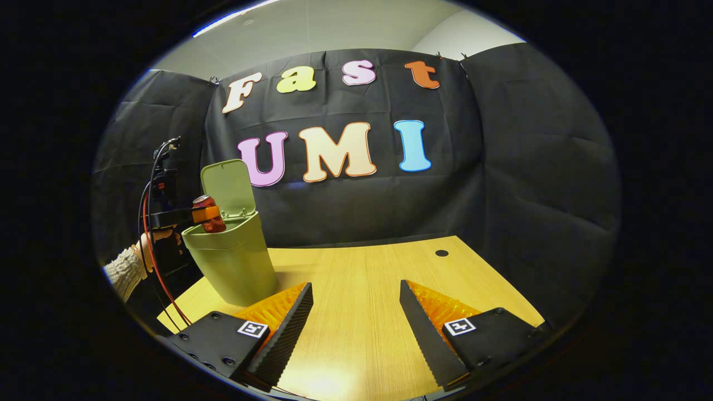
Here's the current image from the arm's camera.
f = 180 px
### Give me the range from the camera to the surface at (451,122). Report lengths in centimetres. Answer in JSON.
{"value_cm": 72.8}

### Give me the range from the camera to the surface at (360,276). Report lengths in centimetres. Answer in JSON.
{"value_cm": 59.1}

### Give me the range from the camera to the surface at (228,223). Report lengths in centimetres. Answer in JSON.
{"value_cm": 45.0}

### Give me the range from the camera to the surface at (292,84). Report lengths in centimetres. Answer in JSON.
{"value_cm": 71.2}

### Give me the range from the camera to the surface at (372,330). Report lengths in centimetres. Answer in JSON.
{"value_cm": 35.1}

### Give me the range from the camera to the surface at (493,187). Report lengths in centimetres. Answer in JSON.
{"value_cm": 73.3}

